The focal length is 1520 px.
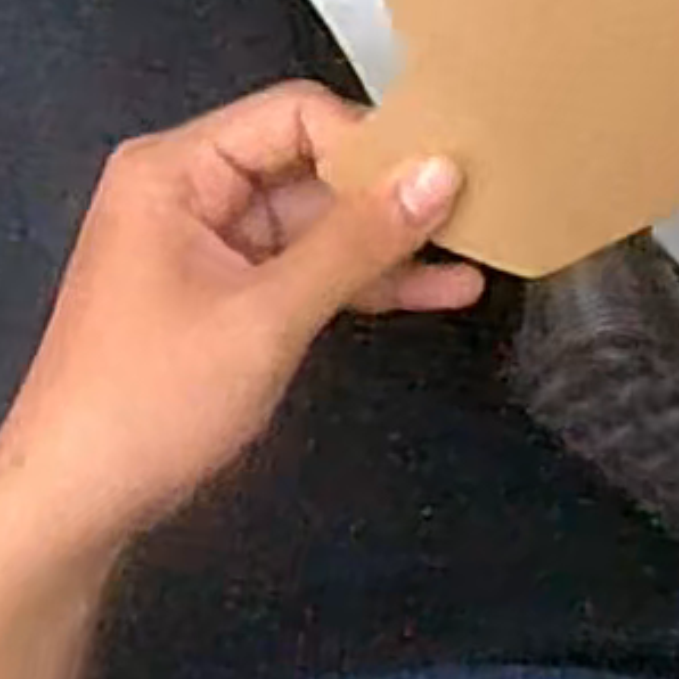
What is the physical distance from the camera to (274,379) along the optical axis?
0.371 m

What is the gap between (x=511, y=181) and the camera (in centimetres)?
37.9

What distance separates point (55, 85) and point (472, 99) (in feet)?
0.853

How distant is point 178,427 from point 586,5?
0.463 ft

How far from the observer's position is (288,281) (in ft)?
1.201

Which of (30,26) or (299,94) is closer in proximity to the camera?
(299,94)

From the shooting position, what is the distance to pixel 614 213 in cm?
38.8

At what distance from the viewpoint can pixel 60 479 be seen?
371 mm

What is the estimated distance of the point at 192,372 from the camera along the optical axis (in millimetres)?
367

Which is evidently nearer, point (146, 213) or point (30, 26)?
point (146, 213)

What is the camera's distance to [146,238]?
1.235ft

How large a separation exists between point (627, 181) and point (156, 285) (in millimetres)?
122

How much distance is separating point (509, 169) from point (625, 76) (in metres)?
0.036

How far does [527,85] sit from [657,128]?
3.7 cm

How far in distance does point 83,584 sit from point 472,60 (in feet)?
0.526

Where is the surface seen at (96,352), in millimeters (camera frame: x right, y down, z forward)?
(-60, 3, 374)

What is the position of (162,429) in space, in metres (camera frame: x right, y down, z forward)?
(-0.043, 0.022, 0.370)

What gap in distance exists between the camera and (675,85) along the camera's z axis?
0.375m

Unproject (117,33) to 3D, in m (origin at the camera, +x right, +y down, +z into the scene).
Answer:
(-0.086, -0.119, 0.584)

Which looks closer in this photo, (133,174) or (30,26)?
(133,174)

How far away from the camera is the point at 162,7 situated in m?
0.587
